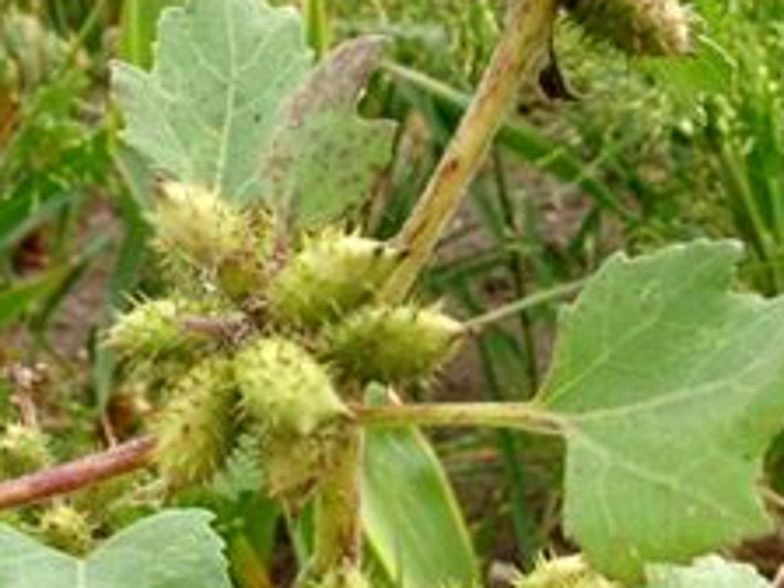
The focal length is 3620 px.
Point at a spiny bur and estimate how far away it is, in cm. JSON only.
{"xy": [393, 344], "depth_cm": 55.6}
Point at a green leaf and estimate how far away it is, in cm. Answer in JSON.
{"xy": [687, 393], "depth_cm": 57.0}
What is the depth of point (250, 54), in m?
0.66
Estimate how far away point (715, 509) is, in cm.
55.7
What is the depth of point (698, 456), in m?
0.56
